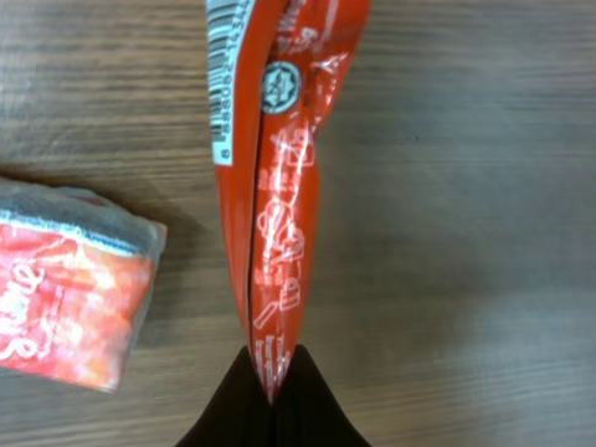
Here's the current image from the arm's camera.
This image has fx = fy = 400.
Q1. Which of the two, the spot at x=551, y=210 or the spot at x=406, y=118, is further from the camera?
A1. The spot at x=551, y=210 is more distant.

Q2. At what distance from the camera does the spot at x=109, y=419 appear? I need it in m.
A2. Looks like 0.161 metres.

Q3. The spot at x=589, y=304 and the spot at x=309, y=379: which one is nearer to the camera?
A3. Pretty sure it's the spot at x=309, y=379.

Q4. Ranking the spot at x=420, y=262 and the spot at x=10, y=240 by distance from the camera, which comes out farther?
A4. Farther: the spot at x=420, y=262

